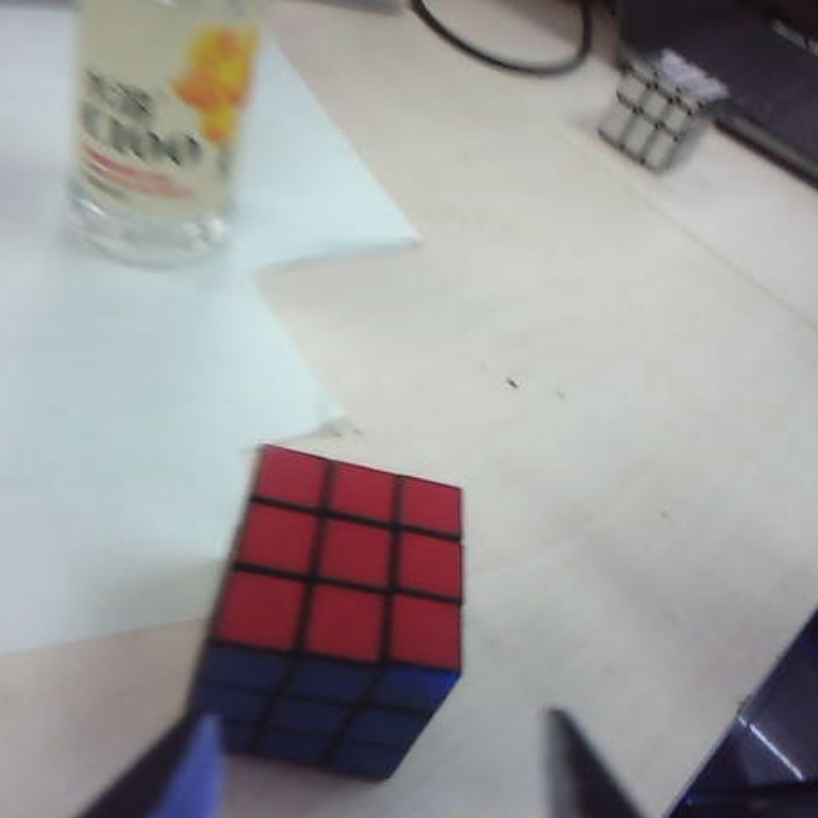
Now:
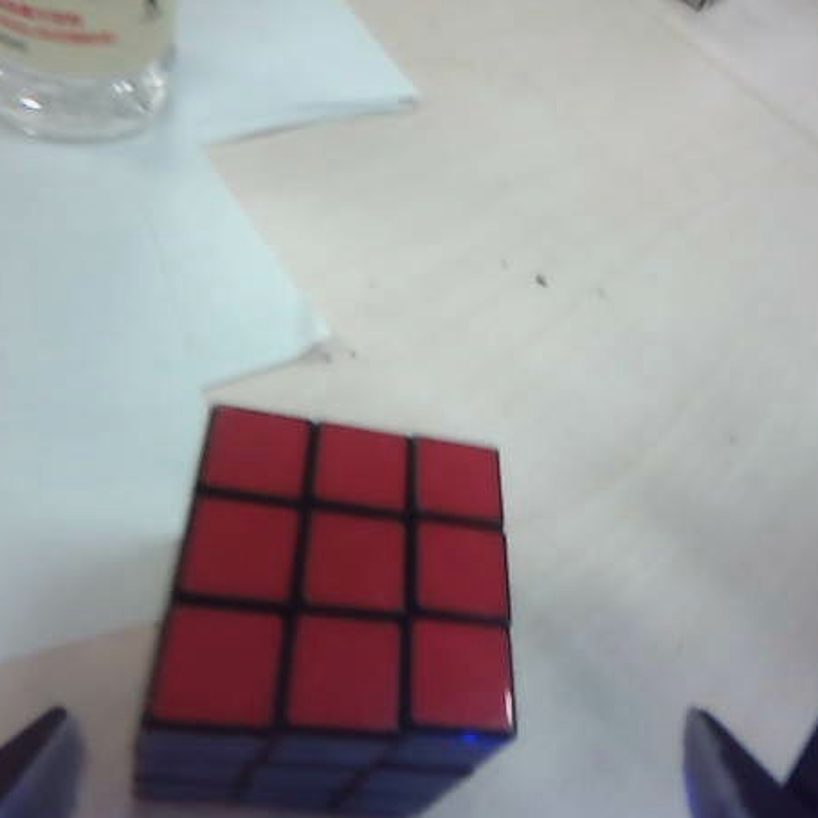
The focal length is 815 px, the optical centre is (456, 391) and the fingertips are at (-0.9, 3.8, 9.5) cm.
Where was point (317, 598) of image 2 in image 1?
[328, 574]
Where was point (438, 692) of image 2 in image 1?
[408, 641]
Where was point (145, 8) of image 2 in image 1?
[217, 173]
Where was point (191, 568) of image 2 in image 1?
[245, 548]
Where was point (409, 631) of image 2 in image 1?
[390, 601]
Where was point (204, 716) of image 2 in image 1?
[251, 639]
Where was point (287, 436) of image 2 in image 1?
[311, 468]
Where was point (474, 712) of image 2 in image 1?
[432, 656]
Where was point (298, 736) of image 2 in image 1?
[311, 659]
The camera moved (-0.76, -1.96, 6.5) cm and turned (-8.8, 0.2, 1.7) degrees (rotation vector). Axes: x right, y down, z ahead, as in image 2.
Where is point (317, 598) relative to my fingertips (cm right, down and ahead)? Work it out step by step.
Match in image 1: (328, 574)
Lens distortion: small
With the camera's turn undone = (328, 574) rotated by (8.8, -0.2, -1.7) degrees = (332, 450)
Parallax in y = 450 - 598 = -148 px
Pixels from centre = 450 - 391 = 59 px
Depth = (focal length · move down - pixels from centre · move ahead) / parallax = (815 · (-1.96) - 59 · 6.5) / (-148) = (-1597.4 - 383.5) / (-148) = -1980.9 / (-148) = 13.4 cm
Right of the camera = (x - centre x) · depth / focal length = (317 - 456) · 13.4 / 815 = -2.3 cm
Down from the camera = (y - centre y) · depth / focal length = (598 - 391) · 13.4 / 815 = 3.4 cm
Offset = (right, down, depth) - fingertips = (-2.3, 3.4, 13.4) - (-0.9, 3.8, 9.5) = (-1.4, -0.4, 3.9) cm
Would the fingertips close on that exact spot? no
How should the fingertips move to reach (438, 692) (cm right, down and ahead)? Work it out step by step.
Match in image 1: (408, 641)
Lens distortion: small
With the camera's turn undone = (408, 641) rotated by (8.8, -0.2, -1.7) degrees = (412, 511)
Parallax in y = 511 - 692 = -181 px
Pixels from centre = 511 - 391 = 120 px
Depth = (focal length · move down - pixels from centre · move ahead) / parallax = (815 · (-1.96) - 120 · 6.5) / (-181) = (-1597.4 - 780) / (-181) = -2377.4 / (-181) = 13.1 cm
Right of the camera = (x - centre x) · depth / focal length = (438 - 456) · 13.1 / 815 = -0.3 cm
Down from the camera = (y - centre y) · depth / focal length = (692 - 391) · 13.1 / 815 = 4.8 cm
Offset = (right, down, depth) - fingertips = (-0.3, 4.8, 13.1) - (-0.9, 3.8, 9.5) = (0.6, 1.0, 3.6) cm
Would the fingertips close on that exact spot? no
